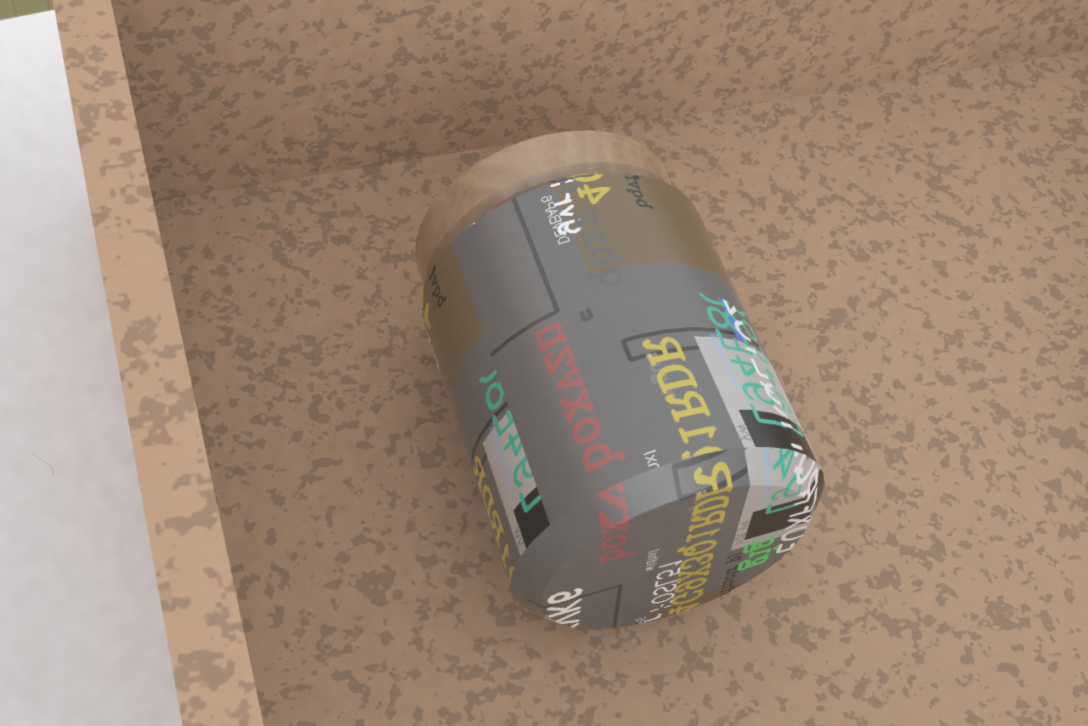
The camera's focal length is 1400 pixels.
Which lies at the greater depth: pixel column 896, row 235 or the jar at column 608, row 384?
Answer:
pixel column 896, row 235
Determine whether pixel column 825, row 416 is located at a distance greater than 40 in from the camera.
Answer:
nope
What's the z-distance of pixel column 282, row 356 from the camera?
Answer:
about 15.7 in
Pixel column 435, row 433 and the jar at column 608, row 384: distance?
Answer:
about 3.6 in
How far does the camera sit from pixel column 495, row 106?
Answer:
about 17.3 in
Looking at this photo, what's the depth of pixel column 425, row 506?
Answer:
about 14.8 in
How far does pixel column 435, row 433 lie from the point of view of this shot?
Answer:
about 15.3 in
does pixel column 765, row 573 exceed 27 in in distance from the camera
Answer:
nope
